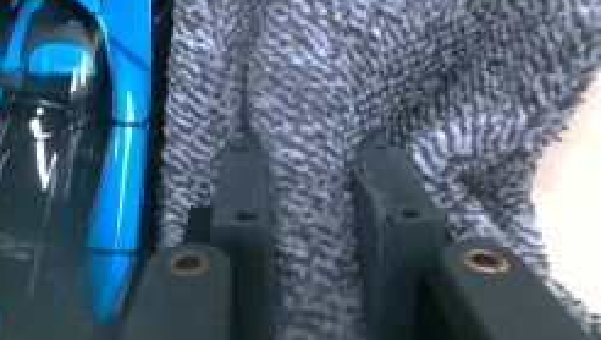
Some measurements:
What's the depth of pixel (426,214) in this frame? Reply in plain English.
2.8 in, roughly.
Could you estimate how far the grey cloth at pixel (401,13) is from the camera? Reply in plain English.
Approximately 3.4 in.
Range to pixel (375,272)? Reply in plain English.
Around 3.0 in.
Pixel (169,35) is less than 10 in from camera, true? Reply YES or NO.
YES
How far into the scene is pixel (89,42), counting from the camera? Reply in plain English.
The camera is 4.2 in from pixel (89,42).
